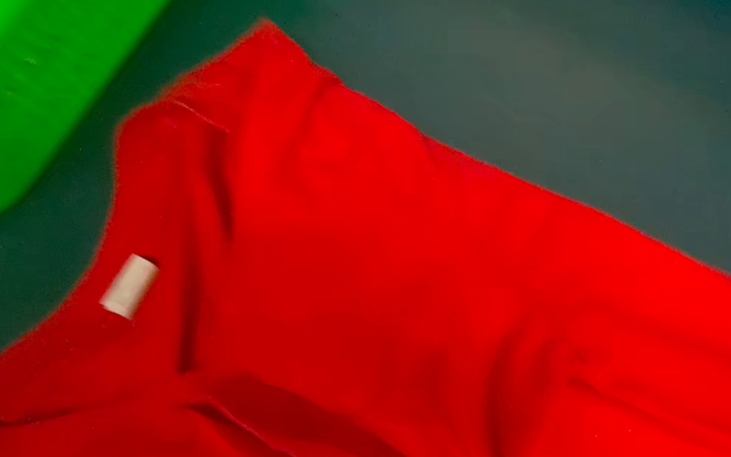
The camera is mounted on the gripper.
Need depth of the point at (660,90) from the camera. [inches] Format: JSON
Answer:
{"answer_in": 12.3}
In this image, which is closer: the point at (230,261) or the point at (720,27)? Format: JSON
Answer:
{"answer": "point at (230,261)"}
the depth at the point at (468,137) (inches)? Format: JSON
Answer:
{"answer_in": 11.3}
